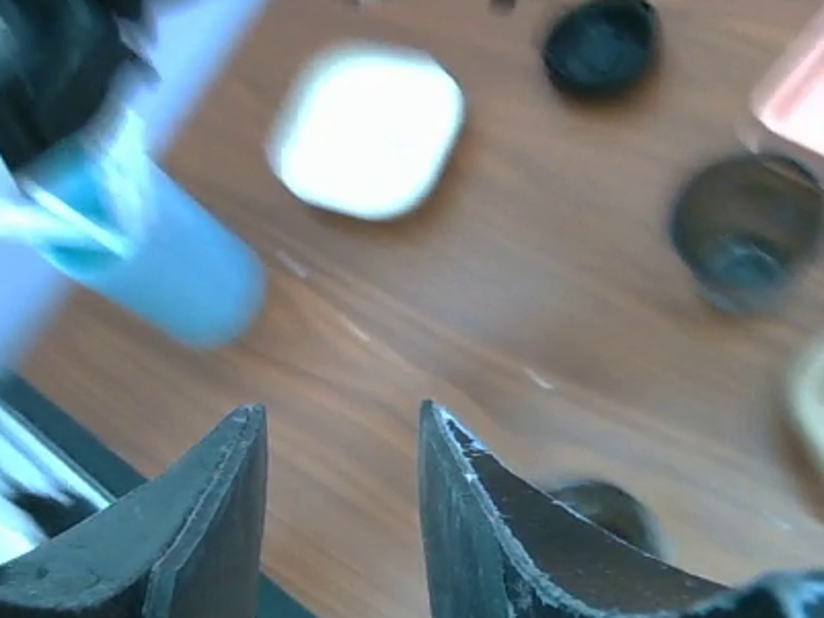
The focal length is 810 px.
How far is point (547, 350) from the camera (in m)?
0.588
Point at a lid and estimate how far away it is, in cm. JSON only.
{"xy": [598, 50], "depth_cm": 63.4}
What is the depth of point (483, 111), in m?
0.681
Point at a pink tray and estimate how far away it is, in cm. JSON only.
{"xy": [808, 118], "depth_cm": 55.4}
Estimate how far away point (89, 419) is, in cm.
73.0
